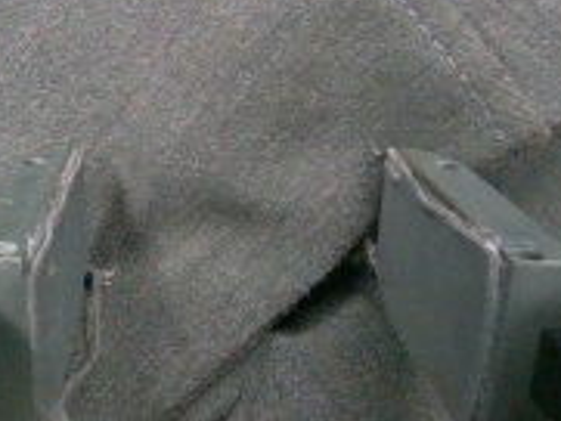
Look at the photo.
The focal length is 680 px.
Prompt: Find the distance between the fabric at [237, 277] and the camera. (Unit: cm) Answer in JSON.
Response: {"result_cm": 10.0}

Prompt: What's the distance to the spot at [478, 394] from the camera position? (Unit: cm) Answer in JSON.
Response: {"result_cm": 7.9}

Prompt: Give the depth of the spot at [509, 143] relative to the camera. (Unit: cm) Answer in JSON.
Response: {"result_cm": 10.5}

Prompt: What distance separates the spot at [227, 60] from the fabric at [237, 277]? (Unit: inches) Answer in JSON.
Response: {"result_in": 1.3}

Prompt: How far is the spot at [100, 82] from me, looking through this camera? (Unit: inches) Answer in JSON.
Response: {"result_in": 4.0}

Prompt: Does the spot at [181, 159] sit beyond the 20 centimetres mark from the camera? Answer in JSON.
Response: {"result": false}

